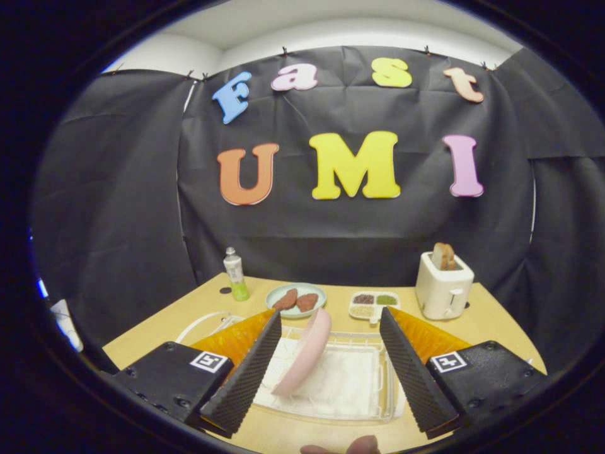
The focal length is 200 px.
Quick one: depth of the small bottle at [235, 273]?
0.635 metres.
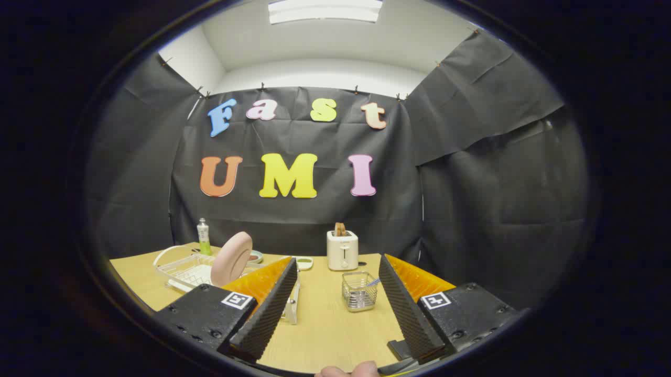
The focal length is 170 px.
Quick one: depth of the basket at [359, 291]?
0.323 metres.
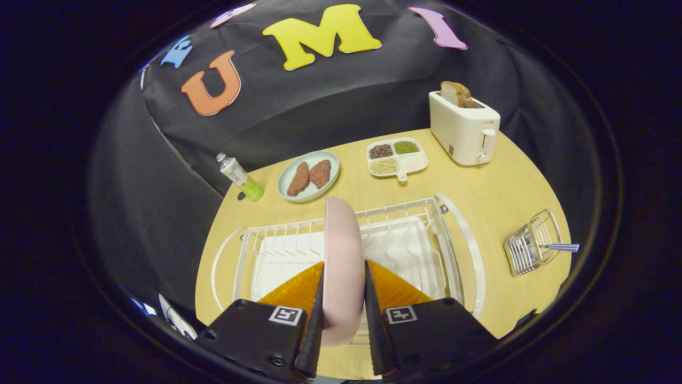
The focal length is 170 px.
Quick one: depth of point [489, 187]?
0.315 metres.
